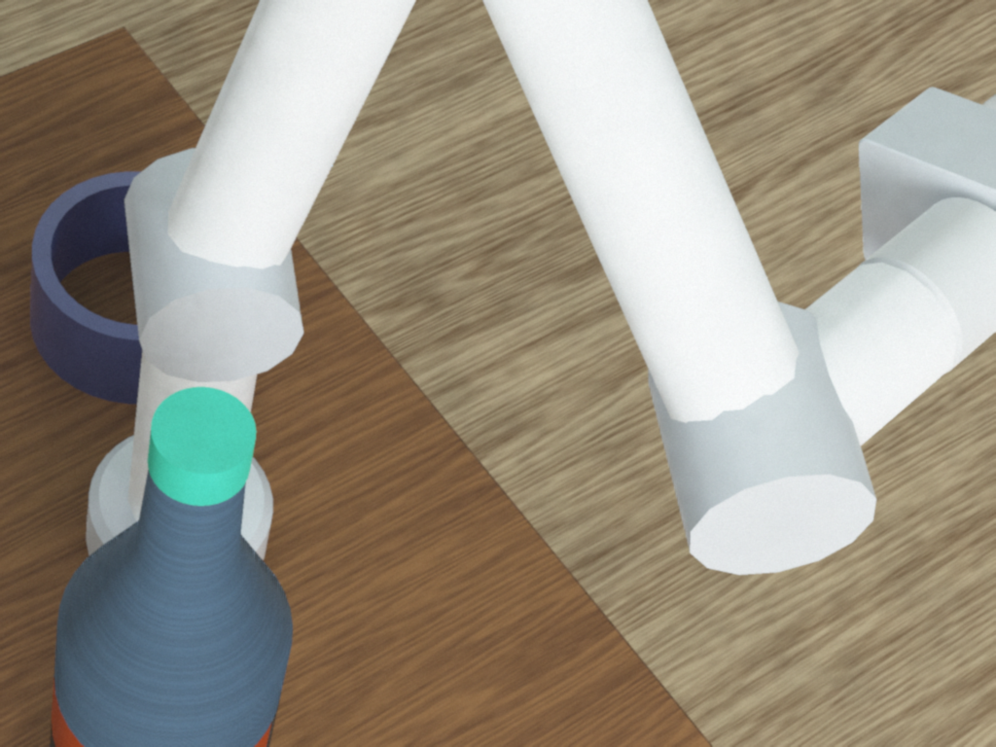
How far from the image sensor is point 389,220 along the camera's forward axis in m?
2.183

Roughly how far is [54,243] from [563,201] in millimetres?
1221

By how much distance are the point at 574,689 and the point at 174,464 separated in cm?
36.5

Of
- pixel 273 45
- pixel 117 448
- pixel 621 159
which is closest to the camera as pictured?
pixel 621 159

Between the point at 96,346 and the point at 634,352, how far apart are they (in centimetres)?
116.7

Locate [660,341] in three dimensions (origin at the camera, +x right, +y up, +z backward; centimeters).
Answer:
(4.8, 0.9, -70.9)

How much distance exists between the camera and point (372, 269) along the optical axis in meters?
2.147

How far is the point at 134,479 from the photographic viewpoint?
95.7 cm

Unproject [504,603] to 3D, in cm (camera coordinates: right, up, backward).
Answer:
(0.3, -9.8, -102.2)

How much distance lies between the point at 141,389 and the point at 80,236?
178 mm

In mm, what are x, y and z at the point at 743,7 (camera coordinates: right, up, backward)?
(248, 370, -2422)

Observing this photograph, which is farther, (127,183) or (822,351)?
(127,183)

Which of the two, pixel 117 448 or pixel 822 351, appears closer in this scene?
pixel 822 351

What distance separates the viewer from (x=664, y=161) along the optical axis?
2.264 ft

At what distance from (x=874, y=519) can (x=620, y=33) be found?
1.453 m

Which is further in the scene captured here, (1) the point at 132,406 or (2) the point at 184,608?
(1) the point at 132,406

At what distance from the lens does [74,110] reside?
1136 mm

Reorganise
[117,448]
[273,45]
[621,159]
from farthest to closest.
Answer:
[117,448], [273,45], [621,159]

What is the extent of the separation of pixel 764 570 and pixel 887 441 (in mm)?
1425

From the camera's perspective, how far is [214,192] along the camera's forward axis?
2.633 ft

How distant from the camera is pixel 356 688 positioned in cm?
98.7

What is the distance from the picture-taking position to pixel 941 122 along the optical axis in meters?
0.805

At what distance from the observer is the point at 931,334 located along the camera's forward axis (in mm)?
746
